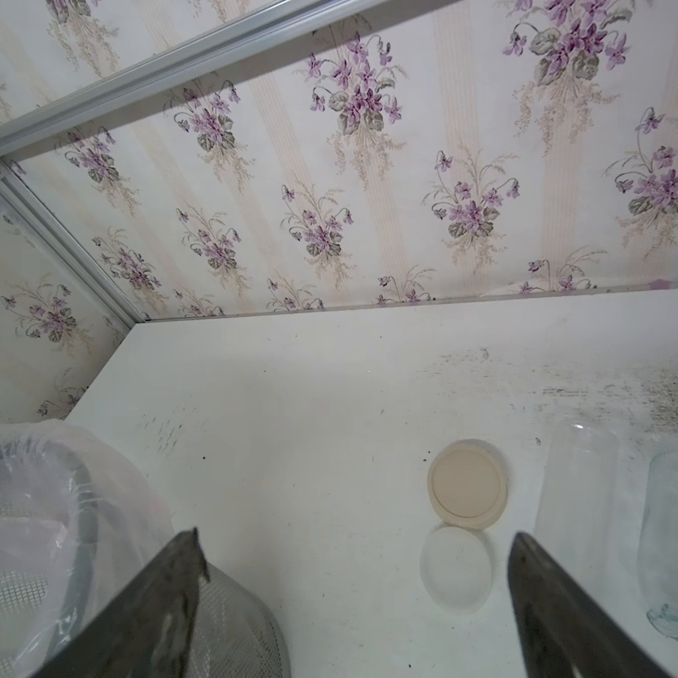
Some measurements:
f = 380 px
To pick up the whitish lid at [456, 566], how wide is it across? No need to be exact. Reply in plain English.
Close to 7 centimeters.
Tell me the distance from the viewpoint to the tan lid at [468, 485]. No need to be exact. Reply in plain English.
Around 40 centimeters.
